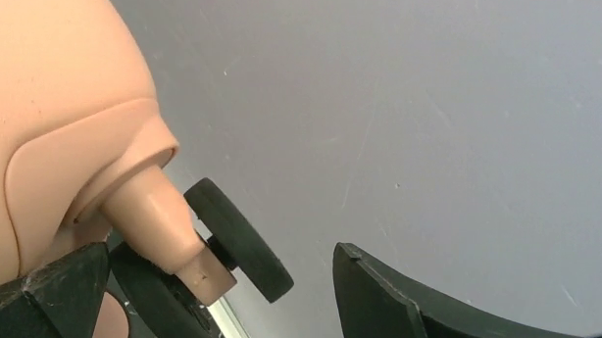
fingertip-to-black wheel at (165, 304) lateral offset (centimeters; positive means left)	+1.6
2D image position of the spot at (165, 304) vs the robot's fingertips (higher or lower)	lower
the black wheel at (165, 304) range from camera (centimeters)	13.2
